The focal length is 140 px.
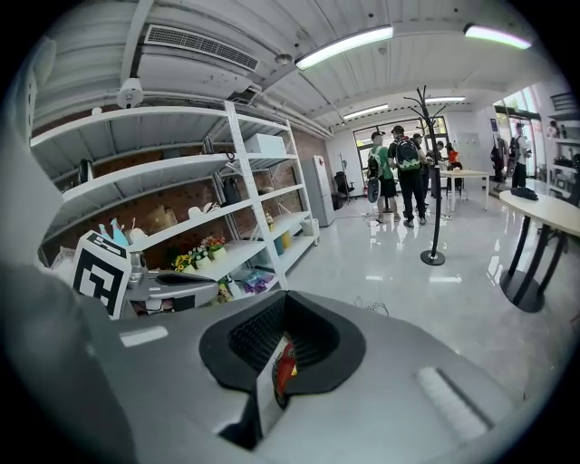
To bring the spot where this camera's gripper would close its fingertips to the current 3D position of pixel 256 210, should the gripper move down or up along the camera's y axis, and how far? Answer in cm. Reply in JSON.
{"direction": "up", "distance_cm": 24.4}

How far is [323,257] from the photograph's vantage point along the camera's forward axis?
5.881ft

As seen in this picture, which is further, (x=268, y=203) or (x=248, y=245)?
(x=268, y=203)

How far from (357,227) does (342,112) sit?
3498 mm

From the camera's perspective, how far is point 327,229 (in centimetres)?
271.0

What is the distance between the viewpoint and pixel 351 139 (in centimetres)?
415.3

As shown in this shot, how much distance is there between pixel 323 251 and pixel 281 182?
1502 mm

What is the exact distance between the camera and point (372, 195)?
224.4cm

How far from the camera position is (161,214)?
794 millimetres

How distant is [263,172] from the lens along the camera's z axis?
207.9 cm

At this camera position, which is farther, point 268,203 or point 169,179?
point 268,203

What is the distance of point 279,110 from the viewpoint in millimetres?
2099

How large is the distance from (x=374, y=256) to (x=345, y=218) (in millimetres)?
1703

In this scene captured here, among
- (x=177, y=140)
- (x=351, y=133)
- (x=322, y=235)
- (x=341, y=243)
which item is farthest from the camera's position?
(x=351, y=133)

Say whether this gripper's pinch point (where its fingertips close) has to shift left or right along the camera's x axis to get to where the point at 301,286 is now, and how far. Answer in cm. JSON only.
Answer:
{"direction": "right", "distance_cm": 13.4}

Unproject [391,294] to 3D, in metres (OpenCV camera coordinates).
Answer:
(0.857, 0.521, 0.943)

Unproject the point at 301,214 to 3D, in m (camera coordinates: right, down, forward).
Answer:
(0.173, -0.260, 1.959)

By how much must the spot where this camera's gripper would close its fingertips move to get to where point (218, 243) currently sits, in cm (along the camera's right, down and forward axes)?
(-60.1, 4.2, 99.8)

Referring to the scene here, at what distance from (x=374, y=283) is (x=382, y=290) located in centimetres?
11.6

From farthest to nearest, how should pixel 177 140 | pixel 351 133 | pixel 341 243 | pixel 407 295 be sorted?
1. pixel 351 133
2. pixel 341 243
3. pixel 177 140
4. pixel 407 295

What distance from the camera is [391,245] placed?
1.57 meters

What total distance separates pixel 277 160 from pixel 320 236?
147.9cm

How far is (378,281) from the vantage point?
1.12m

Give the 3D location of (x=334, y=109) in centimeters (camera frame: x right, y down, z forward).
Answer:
(112.6, -305.1, 262.7)

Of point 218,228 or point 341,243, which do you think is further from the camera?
point 341,243

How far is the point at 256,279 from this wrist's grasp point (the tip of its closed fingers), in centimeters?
128.0

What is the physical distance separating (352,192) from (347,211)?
1901 millimetres
